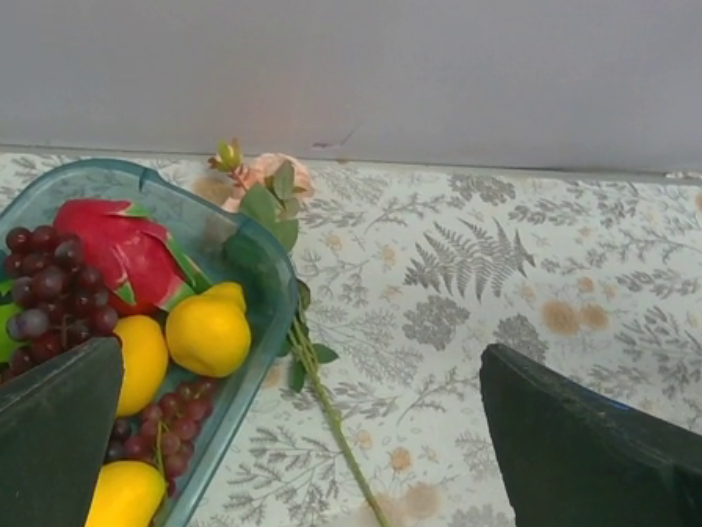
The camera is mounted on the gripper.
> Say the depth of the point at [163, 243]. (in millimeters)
504 millimeters
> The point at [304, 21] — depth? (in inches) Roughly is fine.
21 inches
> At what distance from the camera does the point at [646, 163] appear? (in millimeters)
795 millimeters
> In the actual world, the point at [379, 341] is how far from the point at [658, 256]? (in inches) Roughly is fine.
14 inches
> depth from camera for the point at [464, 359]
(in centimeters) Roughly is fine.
61 centimeters
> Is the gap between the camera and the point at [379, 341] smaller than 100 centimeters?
Yes
